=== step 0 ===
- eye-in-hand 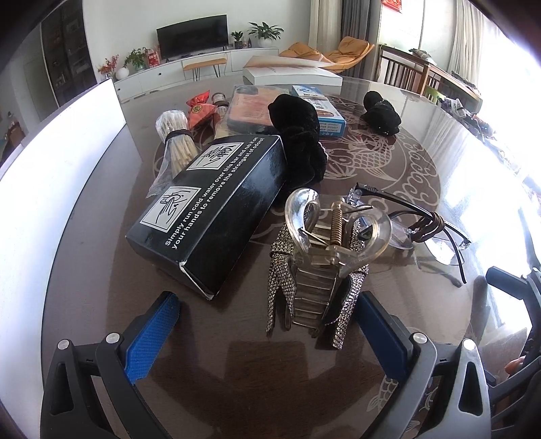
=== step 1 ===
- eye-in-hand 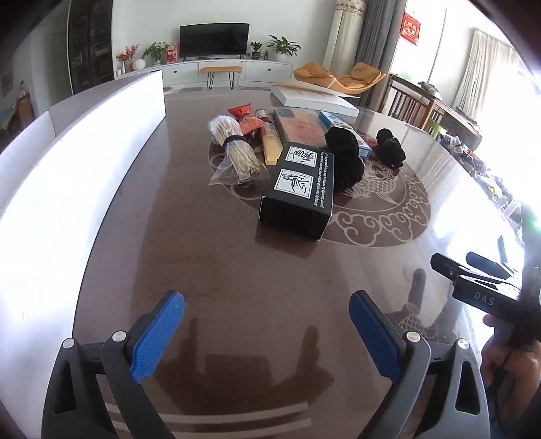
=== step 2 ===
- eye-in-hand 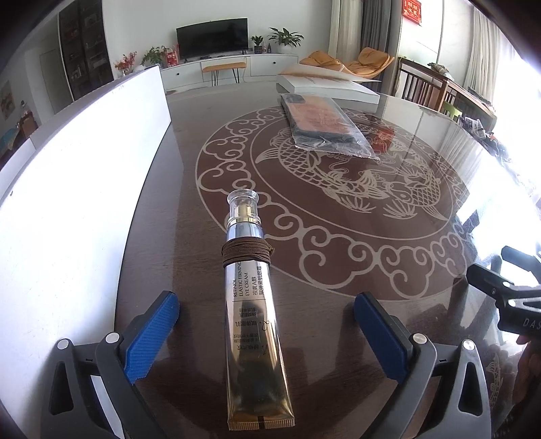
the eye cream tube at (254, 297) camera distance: 97 millimetres
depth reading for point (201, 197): 166 millimetres
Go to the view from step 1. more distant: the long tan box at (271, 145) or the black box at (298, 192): the long tan box
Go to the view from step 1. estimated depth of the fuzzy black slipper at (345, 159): 219 millimetres
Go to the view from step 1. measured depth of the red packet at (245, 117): 276 millimetres
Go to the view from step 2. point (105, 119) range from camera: 109 millimetres
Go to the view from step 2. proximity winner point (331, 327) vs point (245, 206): point (331, 327)
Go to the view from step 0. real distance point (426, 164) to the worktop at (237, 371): 300 millimetres
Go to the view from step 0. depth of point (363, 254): 74 millimetres
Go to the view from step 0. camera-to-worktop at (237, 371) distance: 93 millimetres
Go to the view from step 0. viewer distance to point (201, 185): 110 millimetres
